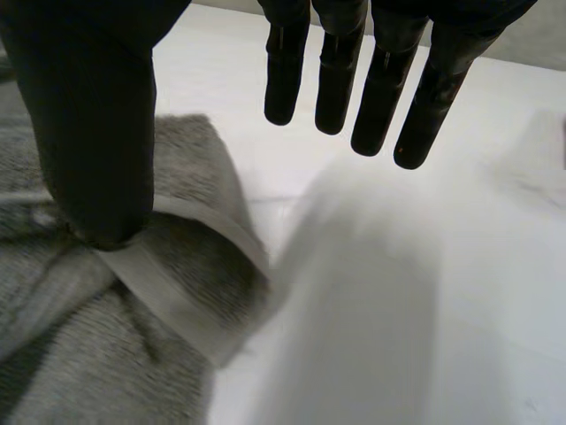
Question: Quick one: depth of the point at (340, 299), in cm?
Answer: The point at (340, 299) is at a depth of 19.1 cm.

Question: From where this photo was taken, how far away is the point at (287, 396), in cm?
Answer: Along the camera's viewing axis, the point at (287, 396) is 15.2 cm out.

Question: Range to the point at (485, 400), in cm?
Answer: The point at (485, 400) lies at roughly 15.4 cm from the camera.

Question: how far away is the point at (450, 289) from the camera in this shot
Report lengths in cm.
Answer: From the viewpoint of this photo, the point at (450, 289) is 20.0 cm away.

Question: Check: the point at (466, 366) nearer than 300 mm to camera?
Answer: yes

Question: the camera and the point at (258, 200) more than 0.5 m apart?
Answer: no

